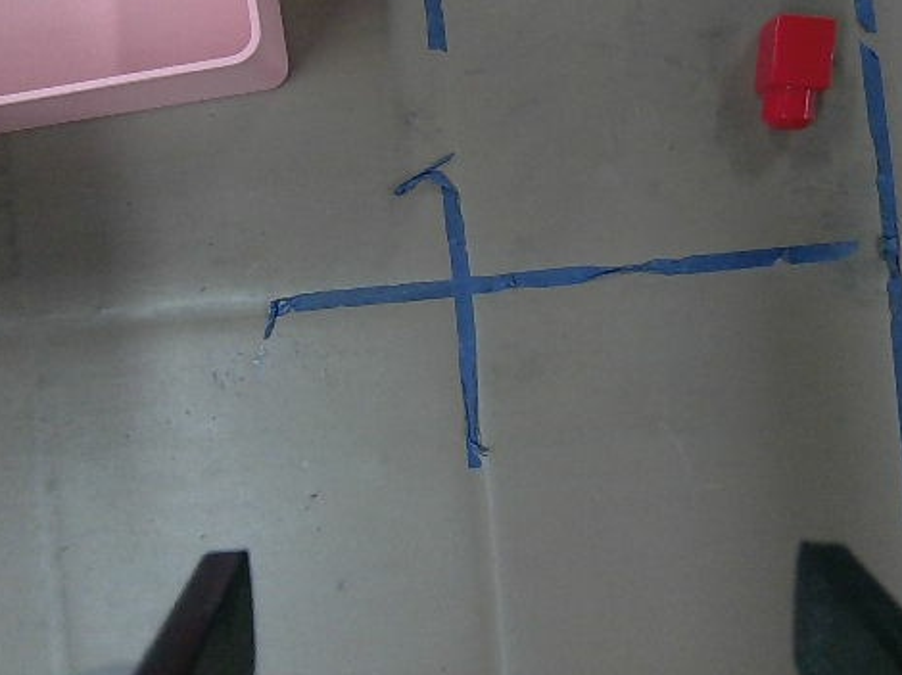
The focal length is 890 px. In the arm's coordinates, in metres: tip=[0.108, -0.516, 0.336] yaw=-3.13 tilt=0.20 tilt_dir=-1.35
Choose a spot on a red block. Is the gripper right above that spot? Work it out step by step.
Red block: at (793, 69)
Going straight down, the gripper lands at: (503, 397)
Gap right in the picture ≈ 0.155 m
Gap up in the picture ≈ 0.170 m
Picture right, in the arm's axes = (cos(yaw), sin(yaw)) = (cos(-3.13), sin(-3.13)) = (-1.000, -0.012)
Picture up, in the arm's axes = (-sin(yaw), cos(yaw)) = (0.012, -1.000)
Move = gap right × picture right + gap up × picture up = 0.155 × (-1.000, -0.012) + 0.170 × (0.012, -1.000) = (-0.153, -0.172) m
New position = tip + move = (0.108, -0.516) + (-0.153, -0.172) = (-0.045, -0.688) m
Distance to move = √((-0.153)² + (-0.172)²) = 0.230 m
Lined up (within 0.02 m)? 0.230 ≥ 0.02, so no
